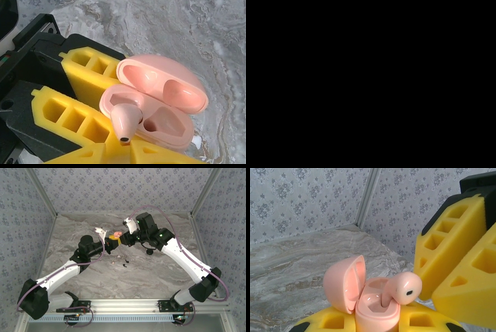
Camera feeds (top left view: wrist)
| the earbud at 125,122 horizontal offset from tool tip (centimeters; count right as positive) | +0.3 |
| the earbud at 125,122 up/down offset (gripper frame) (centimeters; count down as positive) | -1.6 |
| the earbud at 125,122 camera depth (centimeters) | 8.7 |
